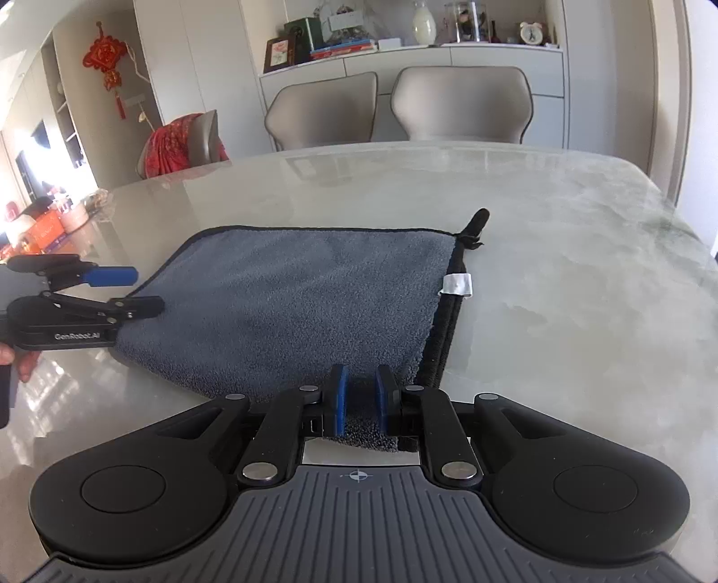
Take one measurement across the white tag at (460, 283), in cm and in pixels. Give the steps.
Physical size ≈ 1.9 cm
Edge pixels: (443, 281), (472, 285)
Apparent size = √((472 - 443)² + (285 - 281)²) = 29 px
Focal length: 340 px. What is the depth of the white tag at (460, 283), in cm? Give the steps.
Depth = focal length × physical size / apparent size = 340 × 1.9 / 29 = 22.3 cm
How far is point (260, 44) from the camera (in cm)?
119.1
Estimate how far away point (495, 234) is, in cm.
27.4
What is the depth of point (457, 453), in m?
0.061
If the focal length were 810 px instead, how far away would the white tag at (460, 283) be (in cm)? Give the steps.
Depth = focal length × physical size / apparent size = 810 × 1.9 / 29 = 53.1 cm
